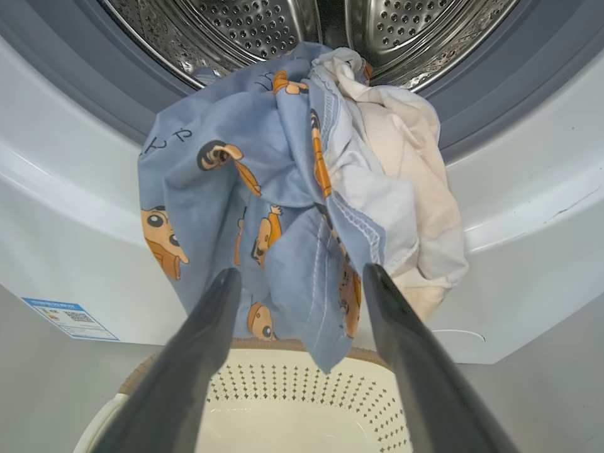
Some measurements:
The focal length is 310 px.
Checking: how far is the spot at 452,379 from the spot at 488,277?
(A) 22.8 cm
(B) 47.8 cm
A
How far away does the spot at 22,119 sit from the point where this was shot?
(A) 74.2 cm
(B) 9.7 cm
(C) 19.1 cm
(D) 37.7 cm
C
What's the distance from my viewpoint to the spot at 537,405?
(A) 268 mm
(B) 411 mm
B
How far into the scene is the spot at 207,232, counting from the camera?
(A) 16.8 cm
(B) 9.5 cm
A
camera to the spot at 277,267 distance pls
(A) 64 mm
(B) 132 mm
B
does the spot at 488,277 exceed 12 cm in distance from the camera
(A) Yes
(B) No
A
